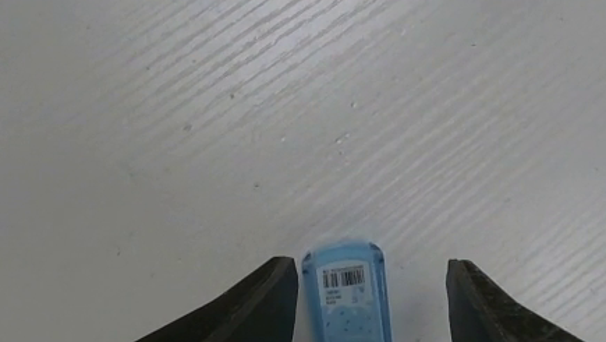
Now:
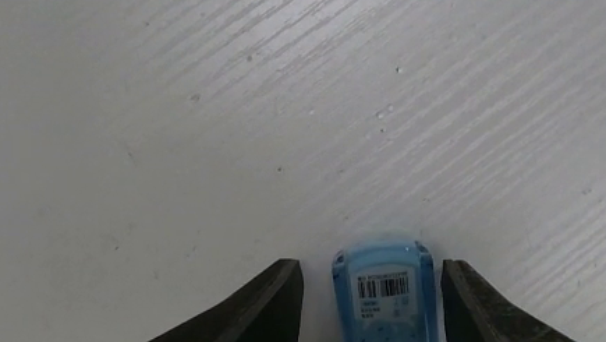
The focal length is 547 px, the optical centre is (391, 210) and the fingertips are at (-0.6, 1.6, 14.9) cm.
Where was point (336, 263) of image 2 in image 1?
[305, 260]
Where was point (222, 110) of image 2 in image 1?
[209, 138]
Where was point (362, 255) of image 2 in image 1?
[326, 253]
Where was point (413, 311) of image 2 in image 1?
[368, 298]
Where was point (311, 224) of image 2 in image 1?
[283, 230]
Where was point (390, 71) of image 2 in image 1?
[346, 106]
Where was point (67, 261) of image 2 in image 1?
[75, 265]
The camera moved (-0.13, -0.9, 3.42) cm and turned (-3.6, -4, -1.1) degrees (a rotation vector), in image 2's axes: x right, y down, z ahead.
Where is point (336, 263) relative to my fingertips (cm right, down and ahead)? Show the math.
Match in image 1: (305, 260)
Lens distortion: small
With the camera's turn undone = (305, 260) rotated by (3.6, 4, 1.1) degrees = (343, 224)
Parallax in y = 224 − 263 = -39 px
Pixels from centre = 224 − 210 = 14 px
Depth = (focal length × move down − pixels from centre × move ahead) / parallax = (547 × (-0.9) − 14 × 3.42) / (-39) = (-492.3 − 47.88) / (-39) = -540.18 / (-39) = 13.9 cm
Right of the camera = (x − centre x) × depth / focal length = (336 − 391) × 13.9 / 547 = -1.4 cm
Down from the camera = (y − centre y) × depth / focal length = (263 − 210) × 13.9 / 547 = 1.3 cm
Offset = (right, down, depth) − fingertips = (-1.4, 1.3, 13.9) − (-0.6, 1.6, 14.9) = (-0.8, -0.3, -1.0) cm
Would the fingertips close on that exact spot? maybe
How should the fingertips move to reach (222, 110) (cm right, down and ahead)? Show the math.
Match in image 1: (209, 138)
Lens distortion: small
With the camera's turn undone = (209, 138) rotated by (3.6, 4, 1.1) degrees = (251, 101)
Parallax in x = 251 − 222 = 29 px
Pixels from centre = 251 − 391 = -140 px
Depth = (focal length × move right − pixels from centre × move ahead) / parallax = (547 × (-0.13) − (-140) × 3.42) / 29 = (-71.11 − (-478.8)) / 29 = 407.69 / 29 = 14.1 cm
Right of the camera = (x − centre x) × depth / focal length = (222 − 391) × 14.1 / 547 = -4.4 cm
Down from the camera = (y − centre y) × depth / focal length = (110 − 210) × 14.1 / 547 = -2.6 cm
Offset = (right, down, depth) − fingertips = (-4.4, -2.6, 14.1) − (-0.6, 1.6, 14.9) = (-3.8, -4.2, -0.8) cm
Would the fingertips close on that exact spot? no
